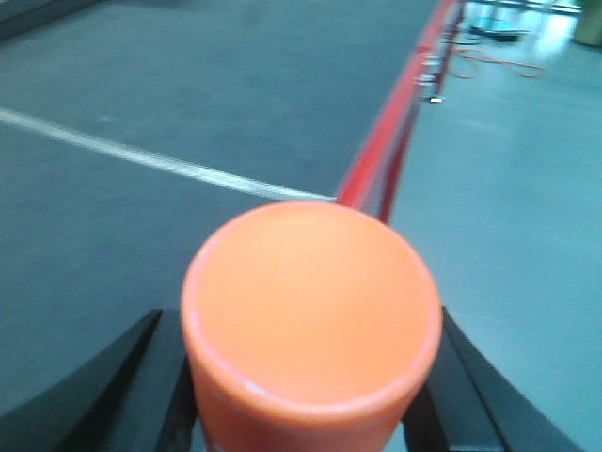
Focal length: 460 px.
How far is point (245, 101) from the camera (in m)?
0.90
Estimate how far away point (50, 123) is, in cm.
82.5
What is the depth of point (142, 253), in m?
0.58
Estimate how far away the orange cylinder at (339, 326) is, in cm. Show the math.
Real span ~ 4.7 cm
Edges: (182, 326), (441, 326)
Apparent span = 441 - 182 = 259 px
Depth = focal length * real span / apparent span = 460 * 4.7 / 259 = 8.3 cm
